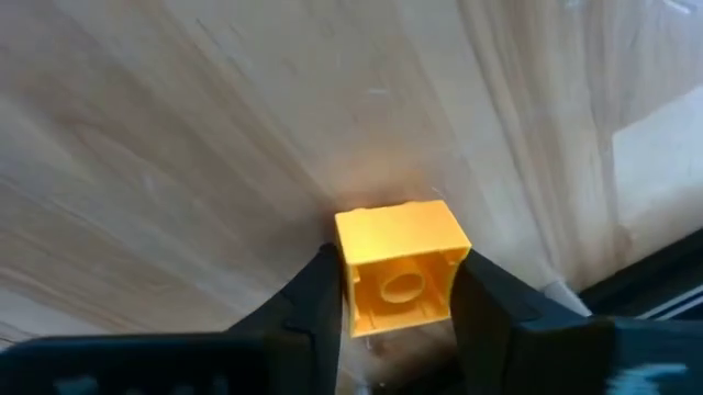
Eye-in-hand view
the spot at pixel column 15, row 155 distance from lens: 3 inches
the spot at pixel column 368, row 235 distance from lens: 4 inches
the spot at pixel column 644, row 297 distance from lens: 7 inches
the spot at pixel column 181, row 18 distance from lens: 3 inches
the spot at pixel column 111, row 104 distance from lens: 3 inches
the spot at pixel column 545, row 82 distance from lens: 4 inches
